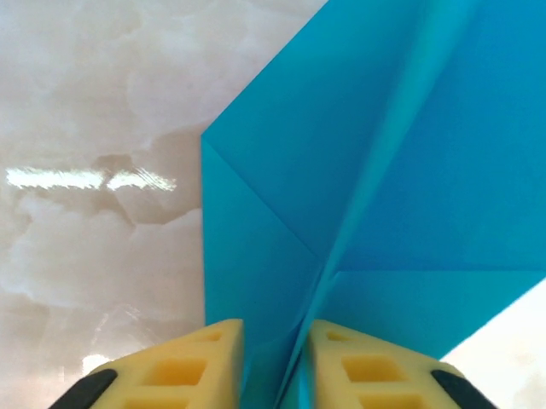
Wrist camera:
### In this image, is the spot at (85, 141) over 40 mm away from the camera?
Yes.

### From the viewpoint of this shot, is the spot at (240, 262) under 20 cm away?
Yes.

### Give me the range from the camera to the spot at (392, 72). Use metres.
I'd estimate 0.100 m.

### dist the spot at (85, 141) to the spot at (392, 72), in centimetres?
Close to 9.0 cm.

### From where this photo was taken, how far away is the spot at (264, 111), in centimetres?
9.6 cm.

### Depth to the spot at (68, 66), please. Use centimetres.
8.6 cm from the camera.

